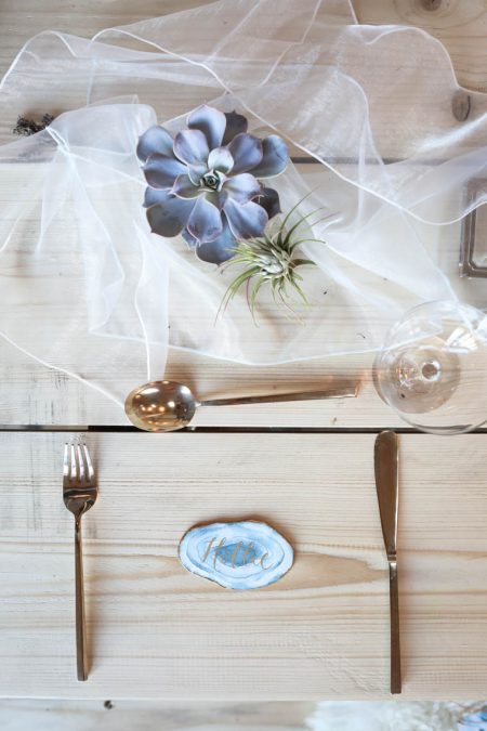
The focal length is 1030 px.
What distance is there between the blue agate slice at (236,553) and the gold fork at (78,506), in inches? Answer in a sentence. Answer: Measured point to point, the blue agate slice at (236,553) and the gold fork at (78,506) are 5.6 inches apart.
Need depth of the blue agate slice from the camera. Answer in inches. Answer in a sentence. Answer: The picture puts the blue agate slice at a depth of 34.9 inches.
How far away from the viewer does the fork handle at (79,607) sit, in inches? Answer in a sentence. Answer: Measured from the camera, the fork handle at (79,607) is 34.9 inches away.
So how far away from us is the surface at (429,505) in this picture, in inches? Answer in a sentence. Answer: The picture puts the surface at (429,505) at a depth of 35.1 inches.
